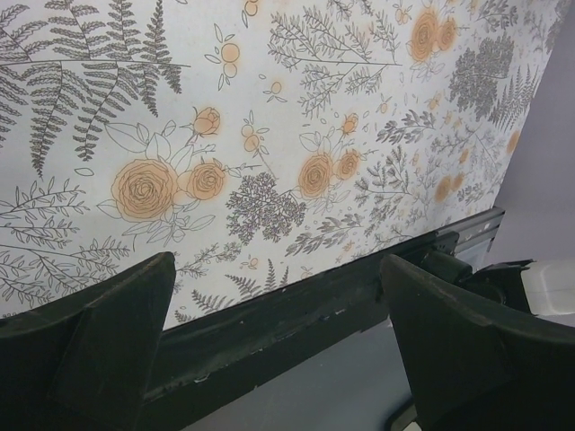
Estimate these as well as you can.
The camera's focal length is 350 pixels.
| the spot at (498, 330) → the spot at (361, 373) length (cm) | 54 |
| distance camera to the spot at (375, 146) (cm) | 35 |
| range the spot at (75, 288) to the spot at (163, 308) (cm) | 11 |
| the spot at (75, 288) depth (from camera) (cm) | 21 |
